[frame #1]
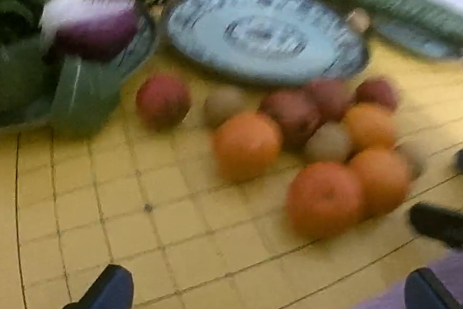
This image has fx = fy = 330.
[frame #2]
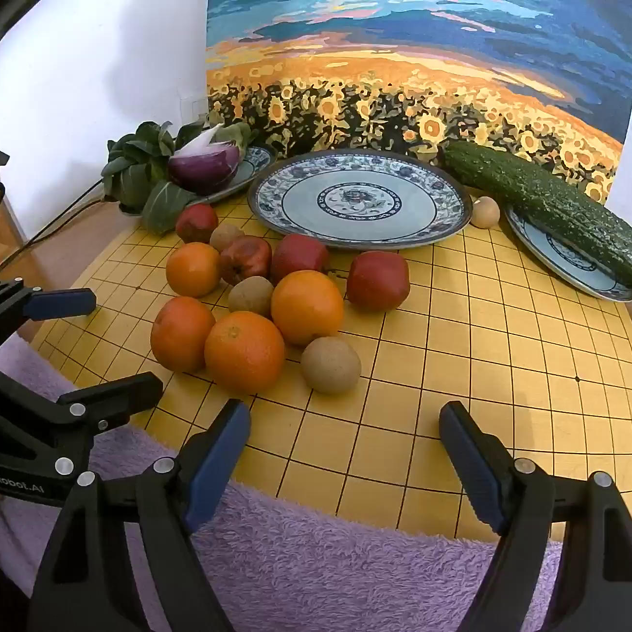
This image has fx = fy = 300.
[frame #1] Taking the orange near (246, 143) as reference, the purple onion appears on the left side in the photo.
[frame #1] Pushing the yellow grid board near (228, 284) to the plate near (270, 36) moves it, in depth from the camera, farther
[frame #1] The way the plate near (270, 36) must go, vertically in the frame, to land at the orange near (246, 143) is down.
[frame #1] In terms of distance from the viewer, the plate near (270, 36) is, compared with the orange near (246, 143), farther.
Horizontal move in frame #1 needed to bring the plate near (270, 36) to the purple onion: left.
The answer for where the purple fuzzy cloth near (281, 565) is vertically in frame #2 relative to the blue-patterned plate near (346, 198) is down.
